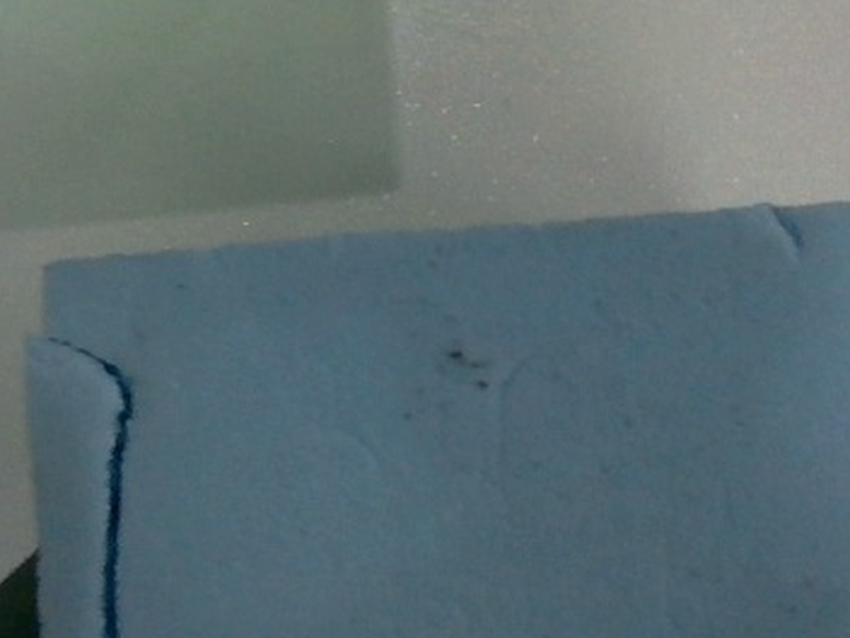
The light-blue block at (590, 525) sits 4.0 cm from the gripper's fingertips.
